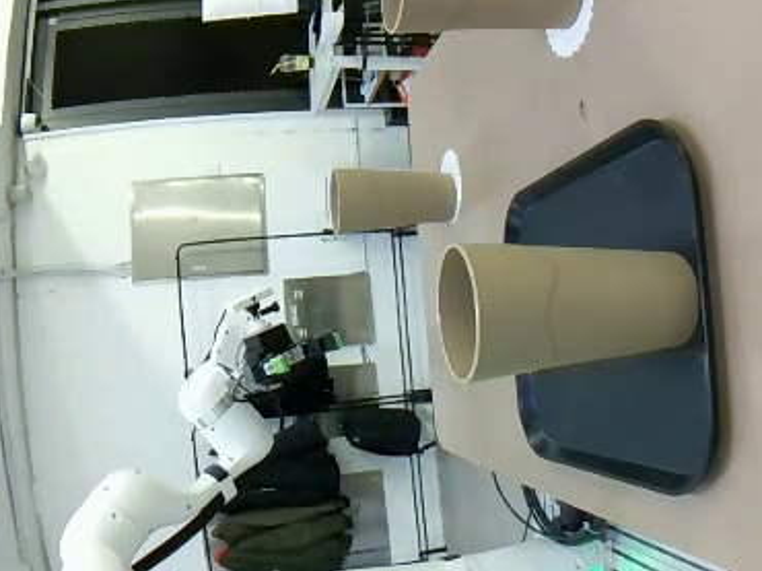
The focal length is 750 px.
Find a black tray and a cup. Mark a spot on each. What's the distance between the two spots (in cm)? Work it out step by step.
Black tray: at (635, 421), depth ≈ 58.3 cm
Cup: at (522, 308), depth ≈ 42.8 cm
Difference across the image ≈ 12.1 cm
Depth difference = 58.3 - 42.8 = 15.5 cm
Distance = √(difference across the image² + depth difference²) = √(12.1² + 15.5²) = 19.7 cm
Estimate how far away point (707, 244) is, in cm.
46.5
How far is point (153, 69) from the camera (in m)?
3.777
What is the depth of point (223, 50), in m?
3.908
